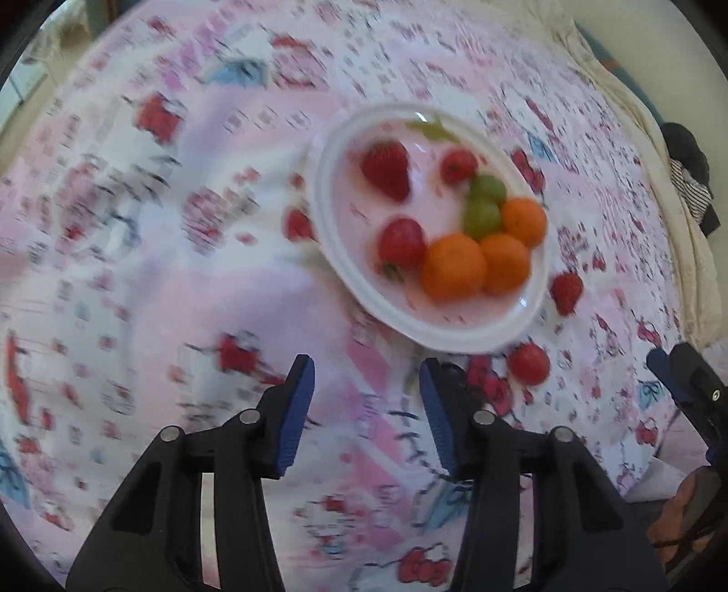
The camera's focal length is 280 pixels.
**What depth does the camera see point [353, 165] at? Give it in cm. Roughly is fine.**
18 centimeters.

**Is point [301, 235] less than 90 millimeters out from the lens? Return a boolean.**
False

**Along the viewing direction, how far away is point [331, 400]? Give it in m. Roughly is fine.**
0.14 meters.

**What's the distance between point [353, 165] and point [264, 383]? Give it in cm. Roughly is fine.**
15 centimeters.

